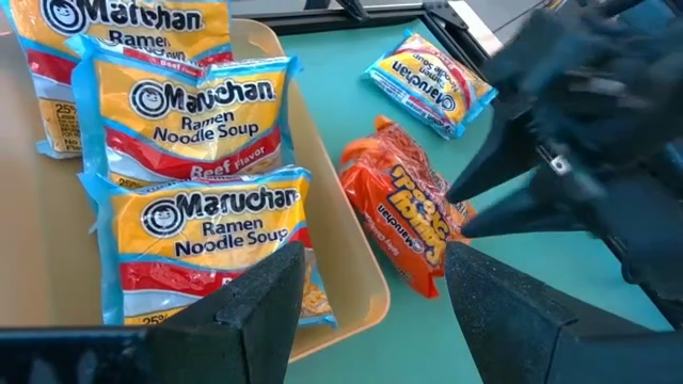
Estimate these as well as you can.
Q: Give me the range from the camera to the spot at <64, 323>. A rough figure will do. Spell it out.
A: Twenty centimetres
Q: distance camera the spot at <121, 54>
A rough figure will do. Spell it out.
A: Nineteen centimetres
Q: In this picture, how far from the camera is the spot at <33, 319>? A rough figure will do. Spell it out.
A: Nineteen centimetres
